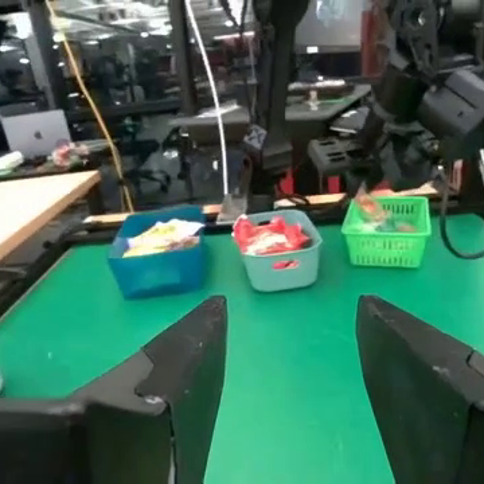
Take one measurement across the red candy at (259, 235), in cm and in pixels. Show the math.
Physical size ≈ 10.3 cm
Opposite edges: (233, 237), (304, 234)
Apparent size = √((304 - 233)² + (237 - 234)²) = 71 px
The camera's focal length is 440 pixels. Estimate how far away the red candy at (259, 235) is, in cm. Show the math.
Distance from the camera = focal length · physical size / apparent size = 440 · 10.3 / 71 = 63.8 cm
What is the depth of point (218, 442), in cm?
35.4
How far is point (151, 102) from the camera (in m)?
3.239
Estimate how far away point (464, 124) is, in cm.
41.6
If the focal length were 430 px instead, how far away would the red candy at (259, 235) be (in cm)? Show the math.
Distance from the camera = focal length · physical size / apparent size = 430 · 10.3 / 71 = 62.4 cm
